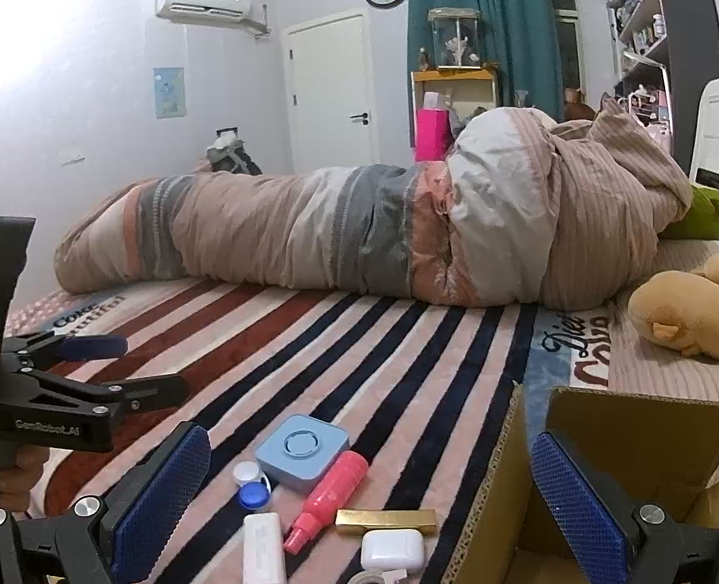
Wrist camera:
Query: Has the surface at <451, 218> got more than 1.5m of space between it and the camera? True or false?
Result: false
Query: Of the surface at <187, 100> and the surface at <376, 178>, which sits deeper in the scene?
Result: the surface at <187, 100>
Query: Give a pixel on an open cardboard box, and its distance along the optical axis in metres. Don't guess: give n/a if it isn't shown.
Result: <641, 442>, 0.17m
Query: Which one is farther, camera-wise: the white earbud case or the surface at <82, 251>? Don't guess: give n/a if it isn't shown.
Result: the surface at <82, 251>
